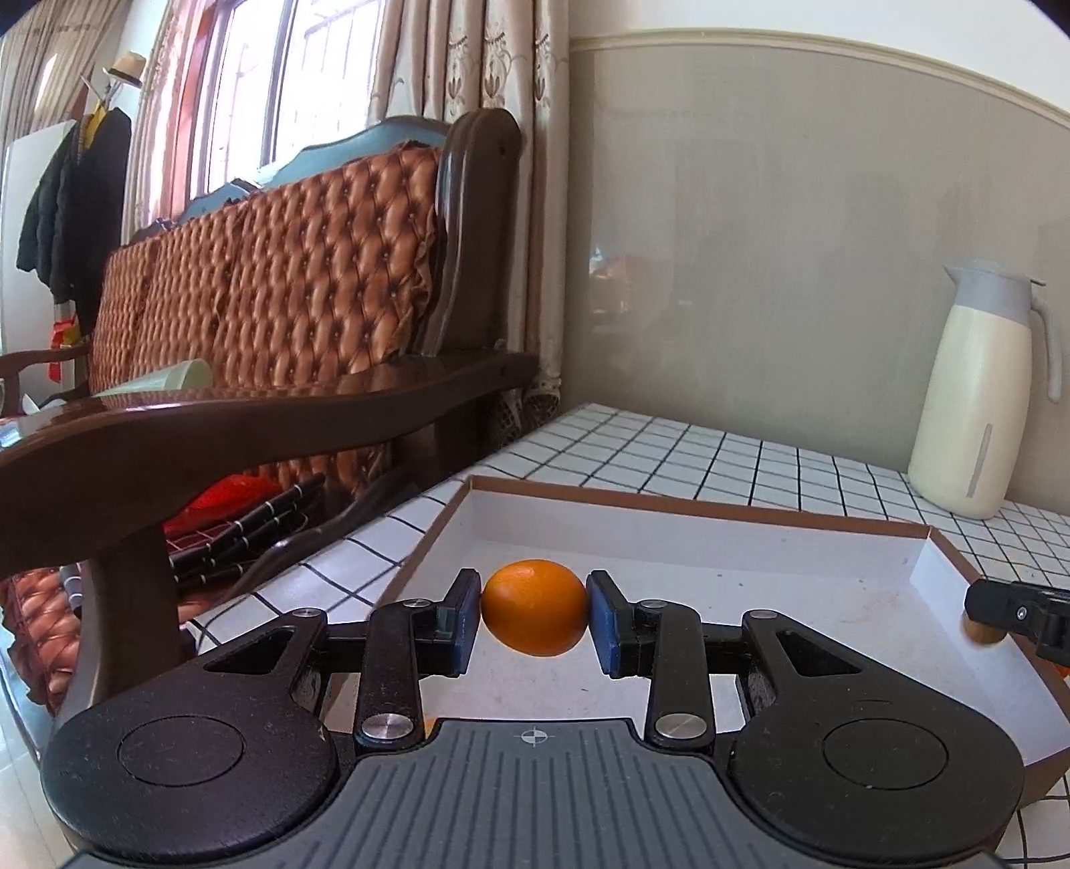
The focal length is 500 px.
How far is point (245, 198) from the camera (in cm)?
76.1
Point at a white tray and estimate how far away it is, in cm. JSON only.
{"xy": [878, 586], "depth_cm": 28.1}
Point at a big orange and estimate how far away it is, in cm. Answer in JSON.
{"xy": [533, 601], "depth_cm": 13.4}
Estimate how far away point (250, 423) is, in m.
0.296
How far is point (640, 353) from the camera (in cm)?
66.0
